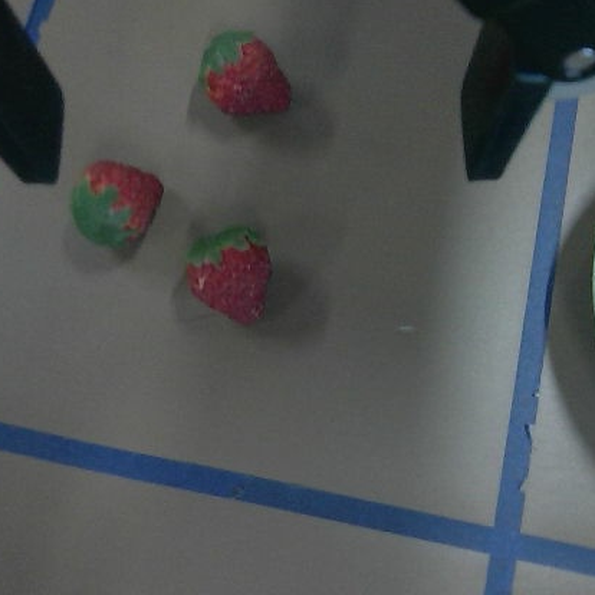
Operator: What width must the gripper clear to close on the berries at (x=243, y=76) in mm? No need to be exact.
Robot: About 34 millimetres, judging by the image.
